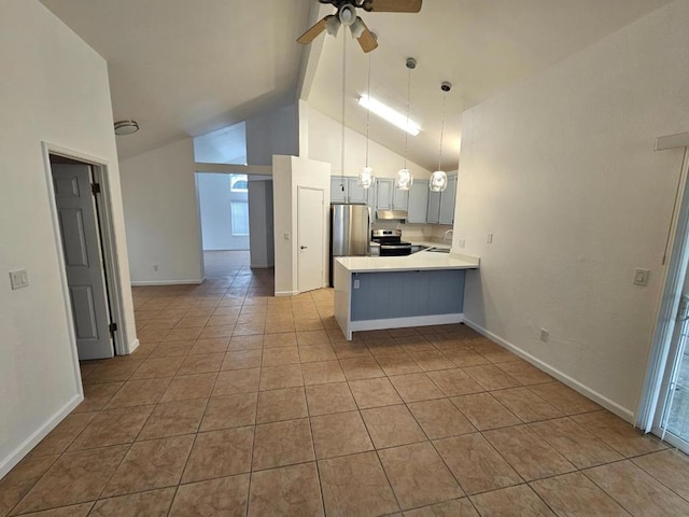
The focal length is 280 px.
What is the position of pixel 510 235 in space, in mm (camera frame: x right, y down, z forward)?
(1798, -250, 3078)

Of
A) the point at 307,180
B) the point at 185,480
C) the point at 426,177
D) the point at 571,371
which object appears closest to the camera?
the point at 185,480

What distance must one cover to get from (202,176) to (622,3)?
1115 cm

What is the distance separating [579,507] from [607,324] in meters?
1.36

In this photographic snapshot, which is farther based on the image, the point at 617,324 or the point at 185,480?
the point at 617,324

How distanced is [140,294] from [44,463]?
3.80 meters

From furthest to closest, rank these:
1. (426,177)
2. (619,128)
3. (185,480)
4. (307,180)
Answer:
(426,177) > (307,180) > (619,128) > (185,480)

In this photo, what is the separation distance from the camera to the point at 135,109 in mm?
3508

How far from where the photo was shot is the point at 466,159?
366 centimetres

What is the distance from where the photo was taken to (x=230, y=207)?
426 inches

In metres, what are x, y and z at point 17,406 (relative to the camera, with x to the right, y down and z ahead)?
(-1.96, 0.89, 1.71)

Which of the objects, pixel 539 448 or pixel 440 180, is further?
pixel 440 180

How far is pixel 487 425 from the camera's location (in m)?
2.05

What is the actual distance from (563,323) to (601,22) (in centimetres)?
237

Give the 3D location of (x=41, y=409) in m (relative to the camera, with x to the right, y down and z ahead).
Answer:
(-2.00, 1.00, 1.88)

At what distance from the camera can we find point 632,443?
6.30 ft

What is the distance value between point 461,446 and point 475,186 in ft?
9.34

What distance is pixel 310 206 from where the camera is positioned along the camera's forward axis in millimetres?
5223

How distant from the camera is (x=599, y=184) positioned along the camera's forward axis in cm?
223

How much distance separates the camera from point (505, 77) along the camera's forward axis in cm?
311

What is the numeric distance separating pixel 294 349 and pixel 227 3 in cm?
338

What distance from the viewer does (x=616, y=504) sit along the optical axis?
1.50 metres

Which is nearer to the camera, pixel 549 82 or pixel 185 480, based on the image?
pixel 185 480
